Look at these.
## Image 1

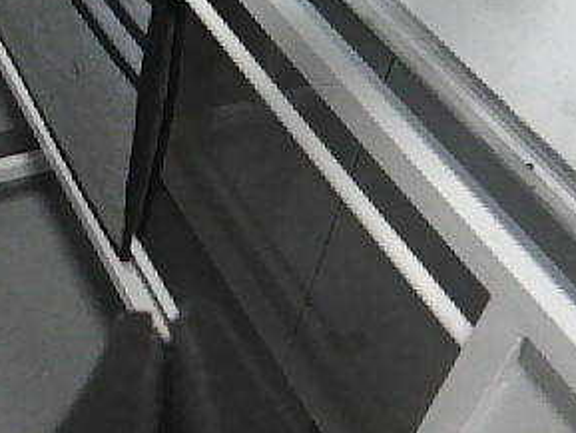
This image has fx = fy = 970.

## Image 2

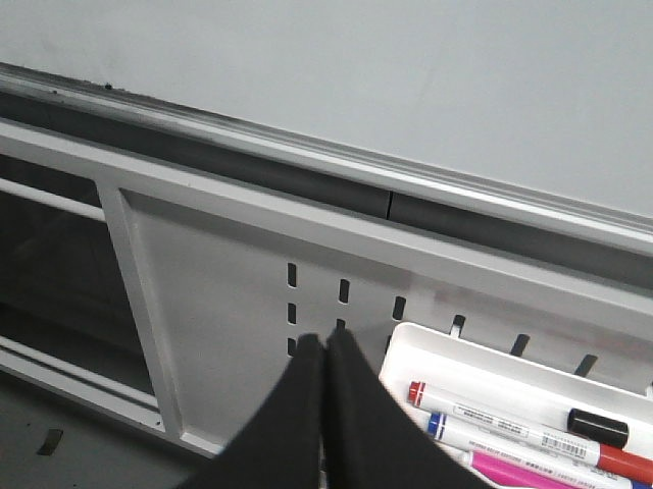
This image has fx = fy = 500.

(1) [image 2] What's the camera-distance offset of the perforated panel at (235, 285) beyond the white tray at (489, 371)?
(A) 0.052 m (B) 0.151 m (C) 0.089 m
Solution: (A) 0.052 m
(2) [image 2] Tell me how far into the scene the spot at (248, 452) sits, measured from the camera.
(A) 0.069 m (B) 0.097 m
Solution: (A) 0.069 m
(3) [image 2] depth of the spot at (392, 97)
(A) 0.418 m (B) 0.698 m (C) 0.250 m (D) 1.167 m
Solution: (C) 0.250 m
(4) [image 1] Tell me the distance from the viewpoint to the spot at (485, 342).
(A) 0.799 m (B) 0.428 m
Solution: (B) 0.428 m
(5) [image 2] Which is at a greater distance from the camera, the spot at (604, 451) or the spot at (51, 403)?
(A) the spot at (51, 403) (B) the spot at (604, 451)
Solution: (A) the spot at (51, 403)
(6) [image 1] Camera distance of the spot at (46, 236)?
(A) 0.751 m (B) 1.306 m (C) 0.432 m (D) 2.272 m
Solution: (B) 1.306 m
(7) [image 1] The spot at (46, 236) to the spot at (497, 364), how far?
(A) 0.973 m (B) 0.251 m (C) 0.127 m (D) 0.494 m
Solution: (A) 0.973 m
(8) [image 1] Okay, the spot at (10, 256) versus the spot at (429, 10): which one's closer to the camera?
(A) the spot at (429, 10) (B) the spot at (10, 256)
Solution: (A) the spot at (429, 10)
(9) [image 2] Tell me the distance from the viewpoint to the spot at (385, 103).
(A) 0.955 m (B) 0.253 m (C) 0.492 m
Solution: (B) 0.253 m
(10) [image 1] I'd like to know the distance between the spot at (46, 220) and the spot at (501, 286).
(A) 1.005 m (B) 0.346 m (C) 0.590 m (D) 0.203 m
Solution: (A) 1.005 m
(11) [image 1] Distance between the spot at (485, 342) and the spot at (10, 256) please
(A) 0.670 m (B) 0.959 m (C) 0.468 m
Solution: (B) 0.959 m
